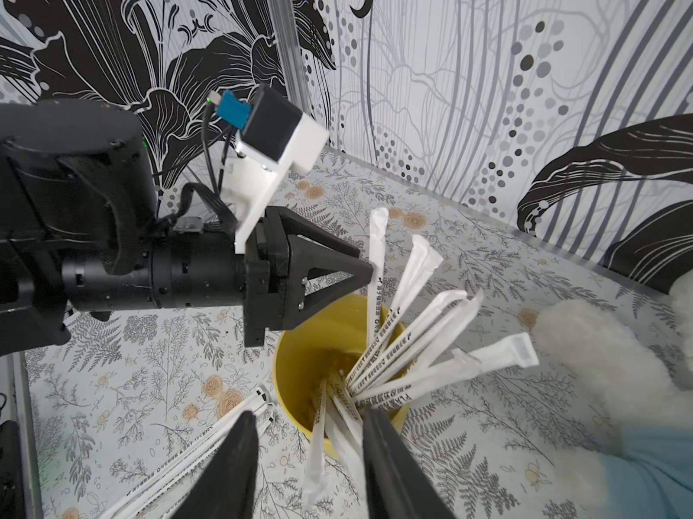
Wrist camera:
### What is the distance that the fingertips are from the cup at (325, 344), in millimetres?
226

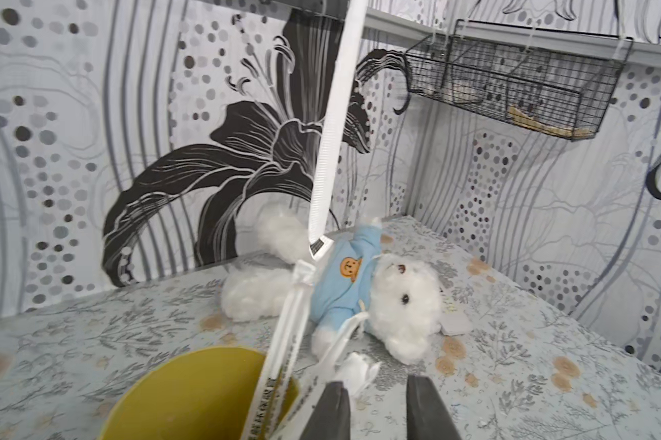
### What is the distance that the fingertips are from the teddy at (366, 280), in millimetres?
392

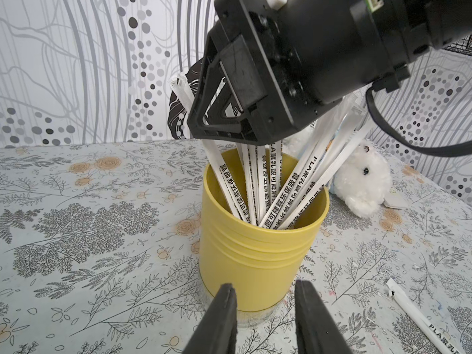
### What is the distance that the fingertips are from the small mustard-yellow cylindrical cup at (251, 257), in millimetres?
83

